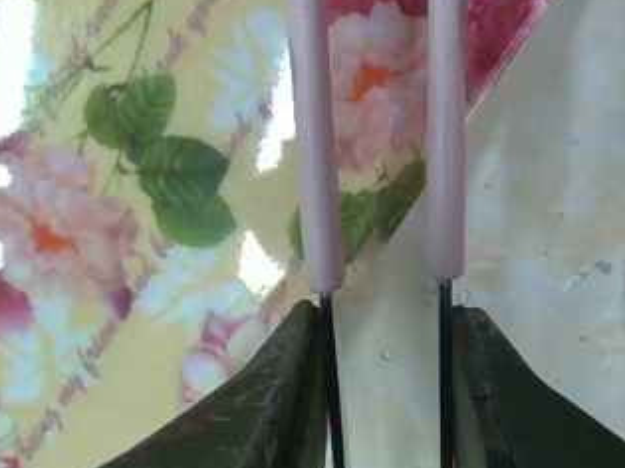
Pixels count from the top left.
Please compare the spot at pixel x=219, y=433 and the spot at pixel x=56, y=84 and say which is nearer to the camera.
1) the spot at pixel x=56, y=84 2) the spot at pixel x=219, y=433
2
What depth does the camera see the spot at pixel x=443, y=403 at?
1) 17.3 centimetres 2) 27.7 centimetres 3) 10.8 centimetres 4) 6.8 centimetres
1
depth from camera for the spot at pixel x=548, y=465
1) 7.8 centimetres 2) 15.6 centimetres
1
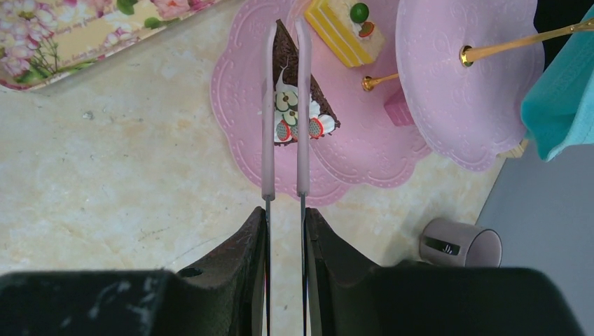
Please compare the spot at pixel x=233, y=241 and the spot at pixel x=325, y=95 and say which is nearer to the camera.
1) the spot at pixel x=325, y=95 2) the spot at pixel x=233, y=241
2
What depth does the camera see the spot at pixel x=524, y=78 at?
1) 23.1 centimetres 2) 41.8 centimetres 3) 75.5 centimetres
1
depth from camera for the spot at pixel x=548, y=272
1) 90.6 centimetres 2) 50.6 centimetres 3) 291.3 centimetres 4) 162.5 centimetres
2
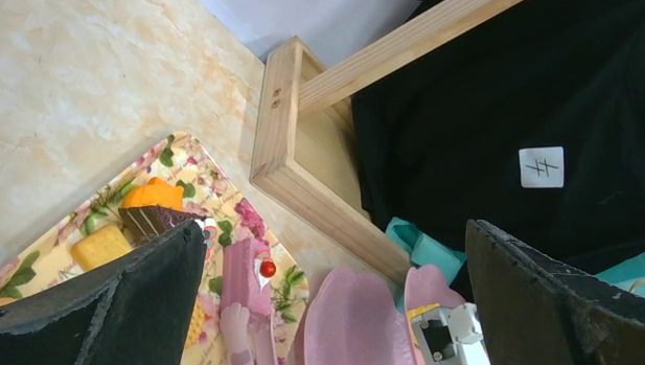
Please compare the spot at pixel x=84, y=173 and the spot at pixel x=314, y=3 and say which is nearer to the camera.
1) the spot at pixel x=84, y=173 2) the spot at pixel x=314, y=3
1
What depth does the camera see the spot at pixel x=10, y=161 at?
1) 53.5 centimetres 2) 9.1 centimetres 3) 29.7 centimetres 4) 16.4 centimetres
3
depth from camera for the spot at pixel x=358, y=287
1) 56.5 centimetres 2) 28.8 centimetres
1
